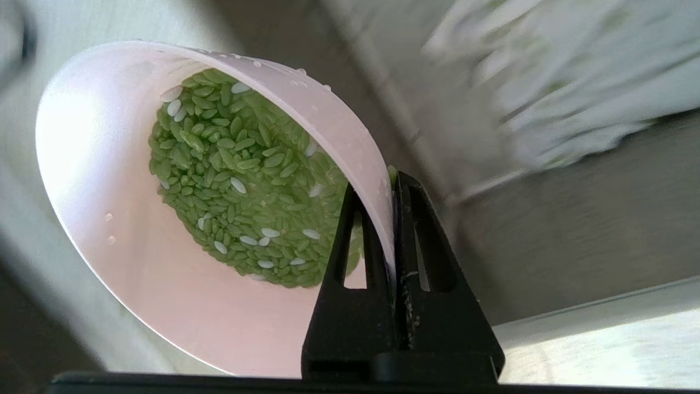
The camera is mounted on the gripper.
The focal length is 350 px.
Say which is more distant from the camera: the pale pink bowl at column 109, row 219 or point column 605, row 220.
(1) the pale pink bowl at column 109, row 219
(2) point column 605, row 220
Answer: (2) point column 605, row 220
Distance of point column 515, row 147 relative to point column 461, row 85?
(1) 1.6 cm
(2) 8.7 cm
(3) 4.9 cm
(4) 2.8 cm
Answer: (2) 8.7 cm
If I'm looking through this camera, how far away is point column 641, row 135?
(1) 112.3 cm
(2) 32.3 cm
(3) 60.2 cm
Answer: (2) 32.3 cm
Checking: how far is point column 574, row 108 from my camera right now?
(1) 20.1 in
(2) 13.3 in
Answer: (2) 13.3 in
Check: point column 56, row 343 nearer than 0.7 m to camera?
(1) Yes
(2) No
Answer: (1) Yes
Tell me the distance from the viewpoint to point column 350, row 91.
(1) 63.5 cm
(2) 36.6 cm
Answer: (2) 36.6 cm
